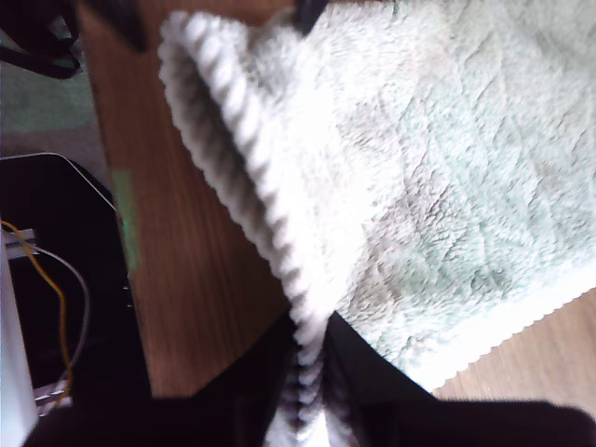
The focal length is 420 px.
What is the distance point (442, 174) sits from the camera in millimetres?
160

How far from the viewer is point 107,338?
2.143 feet

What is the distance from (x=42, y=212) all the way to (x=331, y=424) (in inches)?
27.08

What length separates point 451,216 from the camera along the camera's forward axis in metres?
0.16

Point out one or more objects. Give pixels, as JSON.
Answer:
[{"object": "hem cord", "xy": [278, 252]}]

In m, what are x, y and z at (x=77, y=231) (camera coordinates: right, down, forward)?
(-0.356, 0.009, 0.666)

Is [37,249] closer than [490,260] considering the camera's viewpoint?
No

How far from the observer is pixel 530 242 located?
165 mm

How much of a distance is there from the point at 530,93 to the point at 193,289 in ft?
0.53

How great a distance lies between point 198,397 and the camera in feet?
0.25

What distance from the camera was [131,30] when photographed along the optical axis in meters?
0.11

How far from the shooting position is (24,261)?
622 mm

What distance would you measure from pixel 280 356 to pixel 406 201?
8.3 cm

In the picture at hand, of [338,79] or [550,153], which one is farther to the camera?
[550,153]

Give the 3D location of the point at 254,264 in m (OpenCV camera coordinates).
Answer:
(-0.016, 0.013, 0.140)

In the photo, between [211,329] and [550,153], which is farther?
[550,153]

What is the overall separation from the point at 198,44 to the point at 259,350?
76 mm

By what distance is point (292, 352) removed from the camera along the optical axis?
10.0 cm
